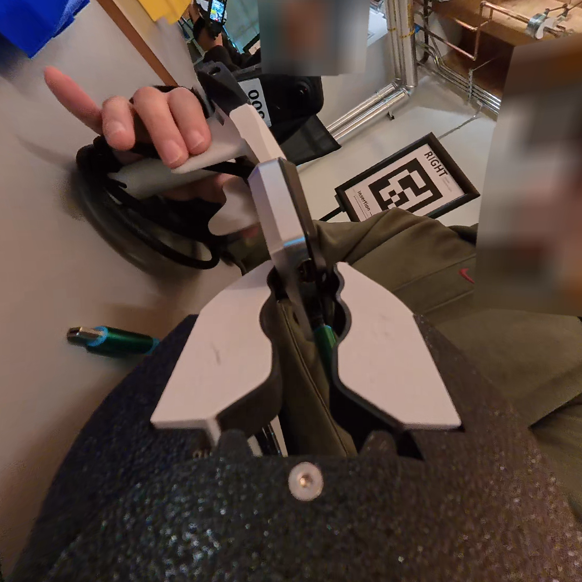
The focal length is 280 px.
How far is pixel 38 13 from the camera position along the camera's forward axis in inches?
6.65

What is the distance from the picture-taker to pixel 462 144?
119.77 inches

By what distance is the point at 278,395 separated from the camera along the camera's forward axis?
0.078 m

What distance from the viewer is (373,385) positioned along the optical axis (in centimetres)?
7.0

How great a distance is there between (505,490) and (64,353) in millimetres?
175

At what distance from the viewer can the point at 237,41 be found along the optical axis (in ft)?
12.583

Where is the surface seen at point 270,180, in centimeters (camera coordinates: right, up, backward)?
(-0.7, 3.8, -9.7)

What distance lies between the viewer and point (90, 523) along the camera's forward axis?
5.0cm

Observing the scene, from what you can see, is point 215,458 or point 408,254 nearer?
point 215,458

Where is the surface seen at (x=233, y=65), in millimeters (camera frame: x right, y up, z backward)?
(-180, 724, -905)

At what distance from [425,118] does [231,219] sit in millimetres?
4213

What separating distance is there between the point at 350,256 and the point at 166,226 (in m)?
0.316

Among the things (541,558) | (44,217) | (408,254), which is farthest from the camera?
(408,254)

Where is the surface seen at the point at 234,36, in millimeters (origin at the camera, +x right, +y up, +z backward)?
(-747, 3452, -3825)

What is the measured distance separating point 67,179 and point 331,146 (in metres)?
1.287

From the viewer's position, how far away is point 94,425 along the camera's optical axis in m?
0.065

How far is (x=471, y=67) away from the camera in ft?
9.865

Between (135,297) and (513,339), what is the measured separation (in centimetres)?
39.3

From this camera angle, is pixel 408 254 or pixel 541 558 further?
pixel 408 254

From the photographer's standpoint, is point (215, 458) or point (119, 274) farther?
point (119, 274)

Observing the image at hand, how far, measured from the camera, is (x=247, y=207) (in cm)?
20.3

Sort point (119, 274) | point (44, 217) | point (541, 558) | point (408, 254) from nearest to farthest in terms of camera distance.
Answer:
point (541, 558)
point (44, 217)
point (119, 274)
point (408, 254)

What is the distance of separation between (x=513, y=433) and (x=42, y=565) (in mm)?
87
